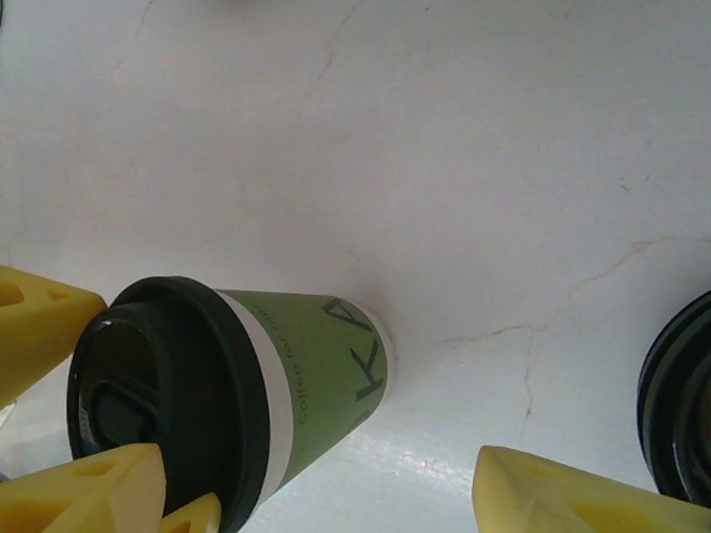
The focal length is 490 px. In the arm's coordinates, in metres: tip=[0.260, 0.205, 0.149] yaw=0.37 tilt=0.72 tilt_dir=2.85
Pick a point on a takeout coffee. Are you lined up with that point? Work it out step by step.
Takeout coffee: pixel (304, 388)
Going straight down, the gripper lands at: (504, 361)
Error right in the picture ≈ -0.039 m
Error up in the picture ≈ 0.001 m
Picture right, in the arm's axes = (cos(yaw), sin(yaw)) = (cos(0.37), sin(0.37)) = (0.932, 0.362)
Picture up, in the arm's axes = (-sin(yaw), cos(yaw)) = (-0.362, 0.932)
Move = error right × picture right + error up × picture up = -0.039 × (0.932, 0.362) + 0.001 × (-0.362, 0.932) = (-0.037, -0.013) m
Goal = tip + move = (0.260, 0.205) + (-0.037, -0.013) = (0.223, 0.192) m
Length of the move = √((-0.037)² + (-0.013)²) = 0.039 m
Lined up (within 0.02 m)? 0.039 ≥ 0.02, so no
